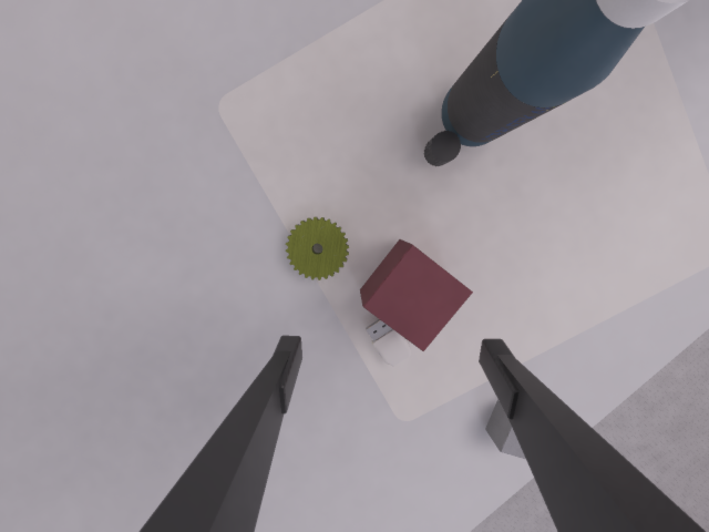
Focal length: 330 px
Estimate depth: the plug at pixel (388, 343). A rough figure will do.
0.26 m
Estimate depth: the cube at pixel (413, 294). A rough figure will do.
0.21 m
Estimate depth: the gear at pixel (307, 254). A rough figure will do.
0.25 m
